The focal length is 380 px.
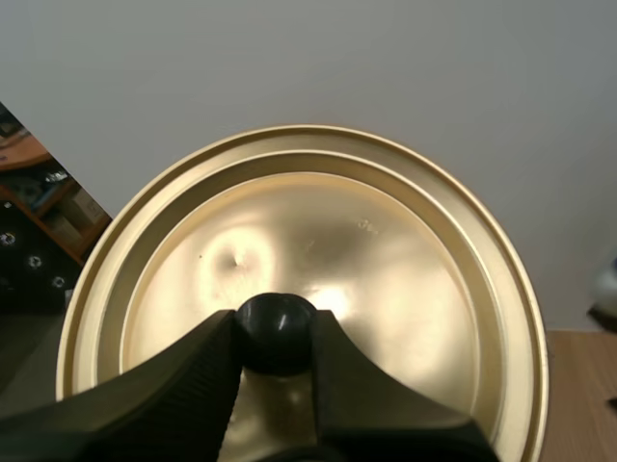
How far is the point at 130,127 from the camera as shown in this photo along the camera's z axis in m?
0.356

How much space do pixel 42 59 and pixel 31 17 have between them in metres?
0.034

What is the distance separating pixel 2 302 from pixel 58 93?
86.64 inches

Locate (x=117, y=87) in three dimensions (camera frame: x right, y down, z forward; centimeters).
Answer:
(-17.4, -12.6, 32.6)

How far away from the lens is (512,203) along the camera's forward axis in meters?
0.336

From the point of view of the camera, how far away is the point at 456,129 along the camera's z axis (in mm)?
292

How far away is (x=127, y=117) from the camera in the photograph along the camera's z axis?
1.146 ft

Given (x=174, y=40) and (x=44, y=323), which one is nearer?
(x=174, y=40)

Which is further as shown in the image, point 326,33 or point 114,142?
point 114,142

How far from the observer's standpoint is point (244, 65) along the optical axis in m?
0.286

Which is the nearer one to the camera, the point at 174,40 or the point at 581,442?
the point at 174,40

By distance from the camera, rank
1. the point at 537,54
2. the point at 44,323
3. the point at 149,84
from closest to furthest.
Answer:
the point at 537,54
the point at 149,84
the point at 44,323

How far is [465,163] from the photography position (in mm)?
313

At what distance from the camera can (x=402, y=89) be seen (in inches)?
10.86

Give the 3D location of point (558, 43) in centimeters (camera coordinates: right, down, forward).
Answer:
(15.5, -11.9, 23.6)

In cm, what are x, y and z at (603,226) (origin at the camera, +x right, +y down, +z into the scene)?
(26.2, -0.3, 33.7)

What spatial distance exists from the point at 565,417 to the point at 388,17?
1.428ft

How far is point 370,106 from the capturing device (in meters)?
0.291

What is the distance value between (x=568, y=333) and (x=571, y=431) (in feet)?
0.386

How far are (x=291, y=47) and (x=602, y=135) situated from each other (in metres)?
0.237

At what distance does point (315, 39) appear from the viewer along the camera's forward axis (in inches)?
10.30

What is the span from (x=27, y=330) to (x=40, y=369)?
32.8 centimetres

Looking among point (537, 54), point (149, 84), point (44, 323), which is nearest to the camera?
point (537, 54)
